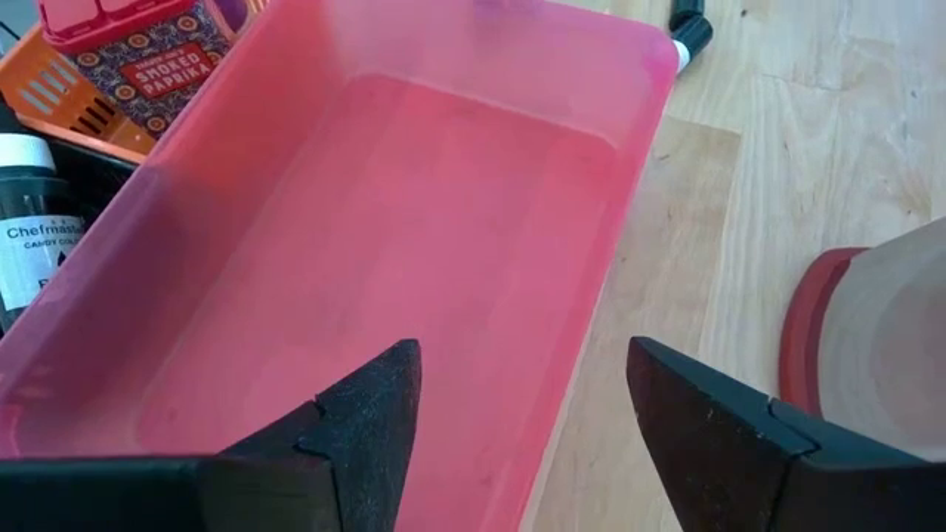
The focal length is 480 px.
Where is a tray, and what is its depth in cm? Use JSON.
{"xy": [444, 222], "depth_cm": 24.7}
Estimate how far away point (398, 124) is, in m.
0.271
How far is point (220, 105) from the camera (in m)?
0.213
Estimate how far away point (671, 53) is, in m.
0.199
